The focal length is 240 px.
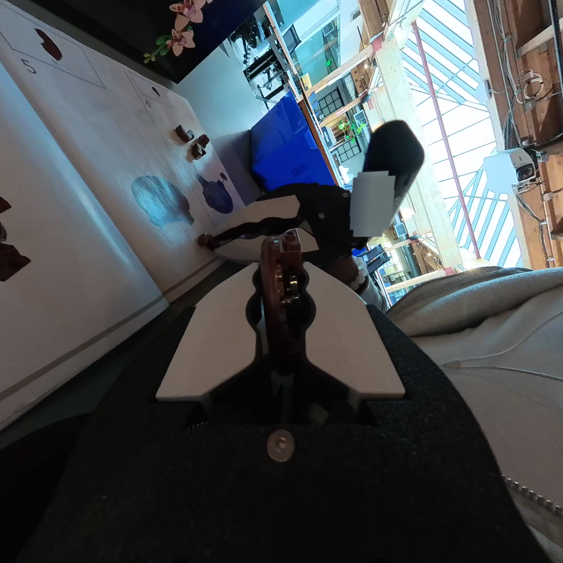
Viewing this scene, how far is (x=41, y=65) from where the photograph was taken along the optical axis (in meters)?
0.13

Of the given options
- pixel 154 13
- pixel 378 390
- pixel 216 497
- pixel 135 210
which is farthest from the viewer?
pixel 154 13

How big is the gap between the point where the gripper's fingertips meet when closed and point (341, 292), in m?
0.05

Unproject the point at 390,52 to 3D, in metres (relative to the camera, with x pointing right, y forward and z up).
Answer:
(2.245, 4.856, 4.705)

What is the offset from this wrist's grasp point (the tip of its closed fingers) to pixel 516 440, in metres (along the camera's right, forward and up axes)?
(0.167, 0.024, -0.122)

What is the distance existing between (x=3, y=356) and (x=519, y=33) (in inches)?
189.23

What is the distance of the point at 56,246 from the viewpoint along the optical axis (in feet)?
0.33

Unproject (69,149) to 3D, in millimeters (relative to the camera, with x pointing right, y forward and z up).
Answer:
(-113, 126, 70)

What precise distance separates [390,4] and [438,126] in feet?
7.76

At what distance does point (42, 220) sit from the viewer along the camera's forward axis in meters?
0.10

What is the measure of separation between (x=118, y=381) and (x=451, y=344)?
302mm

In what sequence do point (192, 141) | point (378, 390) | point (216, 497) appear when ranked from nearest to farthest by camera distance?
point (216, 497)
point (378, 390)
point (192, 141)

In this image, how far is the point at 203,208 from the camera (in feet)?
0.73

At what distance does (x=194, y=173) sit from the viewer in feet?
0.76

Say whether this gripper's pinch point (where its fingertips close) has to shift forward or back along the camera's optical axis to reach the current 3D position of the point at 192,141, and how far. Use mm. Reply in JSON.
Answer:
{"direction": "forward", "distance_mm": 105}

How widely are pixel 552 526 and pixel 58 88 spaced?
0.37 meters

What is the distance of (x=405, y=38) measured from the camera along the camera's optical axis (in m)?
4.74

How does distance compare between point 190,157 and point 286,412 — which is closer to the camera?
point 286,412

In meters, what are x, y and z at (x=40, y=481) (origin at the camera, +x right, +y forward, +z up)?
(-0.075, 0.073, -0.062)

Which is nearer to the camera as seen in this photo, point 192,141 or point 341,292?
point 341,292

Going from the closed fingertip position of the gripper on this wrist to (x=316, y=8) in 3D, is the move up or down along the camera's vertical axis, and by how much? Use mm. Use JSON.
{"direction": "up", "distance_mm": 5100}

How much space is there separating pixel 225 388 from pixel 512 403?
0.24 metres

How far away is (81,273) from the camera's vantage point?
106 mm

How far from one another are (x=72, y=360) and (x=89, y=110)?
0.15m

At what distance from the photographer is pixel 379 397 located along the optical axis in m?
0.06

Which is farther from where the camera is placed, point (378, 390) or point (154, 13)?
point (154, 13)

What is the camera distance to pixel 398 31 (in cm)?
468.0
